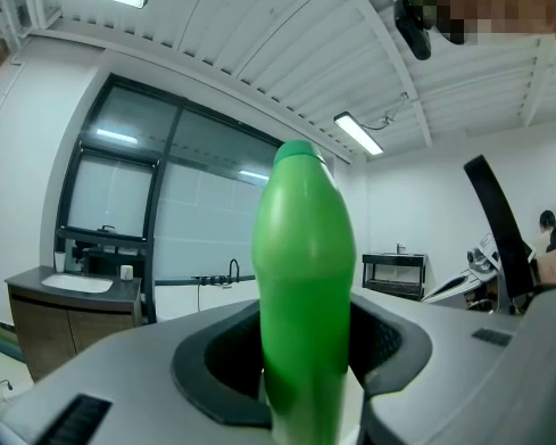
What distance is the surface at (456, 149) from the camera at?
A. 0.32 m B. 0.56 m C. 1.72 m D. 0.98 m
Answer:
C. 1.72 m
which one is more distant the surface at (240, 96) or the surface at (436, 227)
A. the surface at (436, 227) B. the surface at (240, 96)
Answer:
A. the surface at (436, 227)
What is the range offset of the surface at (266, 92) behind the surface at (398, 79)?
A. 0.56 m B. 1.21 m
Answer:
A. 0.56 m
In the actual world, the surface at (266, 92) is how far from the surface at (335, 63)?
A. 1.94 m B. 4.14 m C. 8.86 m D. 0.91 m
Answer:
D. 0.91 m
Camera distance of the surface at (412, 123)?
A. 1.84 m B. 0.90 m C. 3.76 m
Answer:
A. 1.84 m
